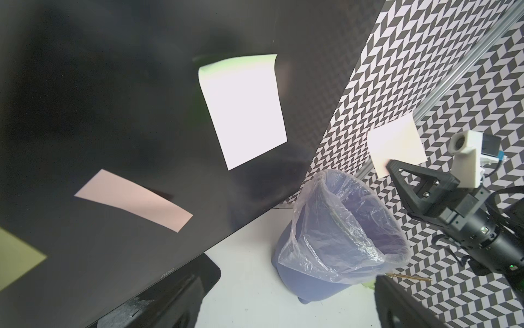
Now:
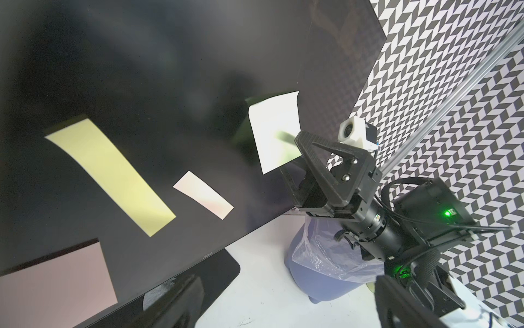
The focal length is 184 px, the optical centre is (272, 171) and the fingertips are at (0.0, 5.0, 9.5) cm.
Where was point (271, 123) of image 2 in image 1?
[237, 98]
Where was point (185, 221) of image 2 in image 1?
[114, 240]
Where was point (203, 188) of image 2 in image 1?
[134, 191]
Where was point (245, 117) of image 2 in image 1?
[196, 86]
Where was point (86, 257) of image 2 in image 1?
out of view
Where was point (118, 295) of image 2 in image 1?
out of view
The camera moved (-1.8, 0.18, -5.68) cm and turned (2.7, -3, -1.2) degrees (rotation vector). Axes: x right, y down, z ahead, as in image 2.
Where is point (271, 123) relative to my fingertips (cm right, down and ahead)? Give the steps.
Same point in image 1: (237, 98)
Lens distortion: small
Corrected for the turn = (237, 98) rotated by (-2.7, 3, 1.2) degrees = (249, 108)
Disparity in x = 249 - 271 = -22 px
Pixels from centre = 249 - 272 = -23 px
Depth = (focal length * move right - pixels from centre * move ahead) / disparity = (184 * (-1.8) - (-23) * (-5.68)) / (-22) = (-331.2 - 130.64) / (-22) = -461.84 / (-22) = 21.0 cm
Right of the camera: about -0.1 cm
Down from the camera: about -5.2 cm
From the fingertips = (right, down, depth) - fingertips = (-0.1, -5.2, 21.0) - (0.0, 5.0, 9.5) = (-0.1, -10.2, 11.5) cm
Between the fingers? no
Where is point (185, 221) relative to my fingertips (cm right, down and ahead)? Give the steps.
Same point in image 1: (114, 240)
Lens distortion: small
Corrected for the turn = (114, 240) rotated by (-2.7, 3, 1.2) degrees = (126, 244)
Disparity in x = 126 - 185 = -59 px
Pixels from centre = 126 - 272 = -146 px
Depth = (focal length * move right - pixels from centre * move ahead) / disparity = (184 * (-1.8) - (-146) * (-5.68)) / (-59) = (-331.2 - 829.28) / (-59) = -1160.48 / (-59) = 19.7 cm
Right of the camera: about -9.4 cm
Down from the camera: about 5.0 cm
From the fingertips = (right, down, depth) - fingertips = (-9.4, 5.0, 19.7) - (0.0, 5.0, 9.5) = (-9.4, 0.0, 10.2) cm
Between the fingers? no
